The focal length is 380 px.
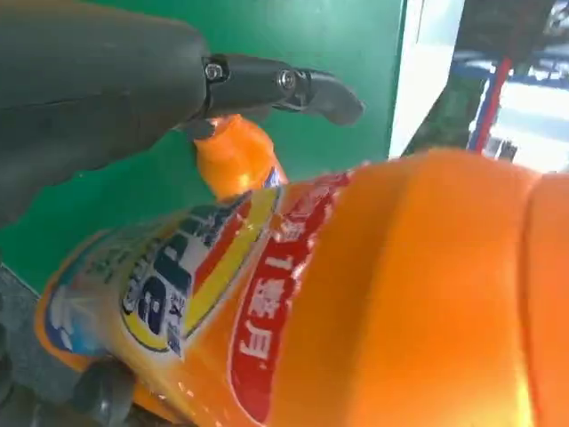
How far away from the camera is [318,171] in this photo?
0.628 meters

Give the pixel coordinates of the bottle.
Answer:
[386,294]

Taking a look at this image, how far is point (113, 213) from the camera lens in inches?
11.65

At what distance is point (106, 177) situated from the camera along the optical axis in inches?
11.22

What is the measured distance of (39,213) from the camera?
0.794 ft

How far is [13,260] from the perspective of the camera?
23.2 centimetres
